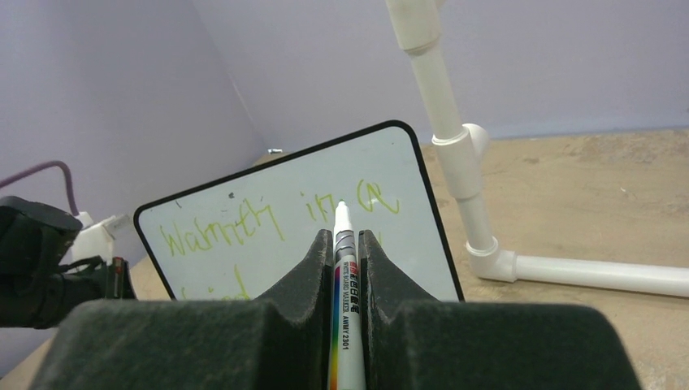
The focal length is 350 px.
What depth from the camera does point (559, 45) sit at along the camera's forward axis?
535mm

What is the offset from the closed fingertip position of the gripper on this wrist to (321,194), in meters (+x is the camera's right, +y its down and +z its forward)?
(-0.025, -0.031, 0.177)

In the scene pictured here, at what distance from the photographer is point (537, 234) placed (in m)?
0.43

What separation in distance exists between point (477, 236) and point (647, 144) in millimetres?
333

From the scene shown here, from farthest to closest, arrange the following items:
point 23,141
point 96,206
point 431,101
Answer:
point 96,206 > point 23,141 > point 431,101

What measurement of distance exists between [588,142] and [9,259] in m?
0.72

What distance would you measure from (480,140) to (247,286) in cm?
27.2

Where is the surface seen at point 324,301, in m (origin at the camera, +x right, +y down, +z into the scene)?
(-0.007, 0.027, 0.096)

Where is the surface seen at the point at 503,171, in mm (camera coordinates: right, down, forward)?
(239, -44, 553)

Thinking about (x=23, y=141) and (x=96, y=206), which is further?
(x=96, y=206)

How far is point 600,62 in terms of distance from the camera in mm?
521

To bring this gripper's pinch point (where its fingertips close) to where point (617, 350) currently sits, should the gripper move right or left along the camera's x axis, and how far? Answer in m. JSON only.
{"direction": "right", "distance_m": 0.025}

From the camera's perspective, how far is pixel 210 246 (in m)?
0.36

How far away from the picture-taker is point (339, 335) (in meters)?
0.09

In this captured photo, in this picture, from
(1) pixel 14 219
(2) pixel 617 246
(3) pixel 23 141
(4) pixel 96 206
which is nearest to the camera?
(1) pixel 14 219

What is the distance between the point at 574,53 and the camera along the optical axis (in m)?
0.53

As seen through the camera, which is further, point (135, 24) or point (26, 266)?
point (135, 24)

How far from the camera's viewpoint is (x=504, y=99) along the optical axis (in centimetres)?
62.4

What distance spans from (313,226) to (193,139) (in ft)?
2.15

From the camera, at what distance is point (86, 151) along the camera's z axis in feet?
2.24

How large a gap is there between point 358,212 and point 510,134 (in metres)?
0.46

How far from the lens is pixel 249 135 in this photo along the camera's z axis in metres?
1.00

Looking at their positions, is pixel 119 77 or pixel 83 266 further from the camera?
pixel 119 77

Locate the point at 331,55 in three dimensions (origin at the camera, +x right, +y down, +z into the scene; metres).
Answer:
(-0.042, -0.305, 0.744)

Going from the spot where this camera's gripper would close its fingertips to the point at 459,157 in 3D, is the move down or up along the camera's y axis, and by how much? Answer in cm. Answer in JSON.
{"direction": "up", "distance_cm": 6.4}

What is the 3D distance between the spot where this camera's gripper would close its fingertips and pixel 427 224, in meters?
0.18

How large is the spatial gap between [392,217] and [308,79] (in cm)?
58.8
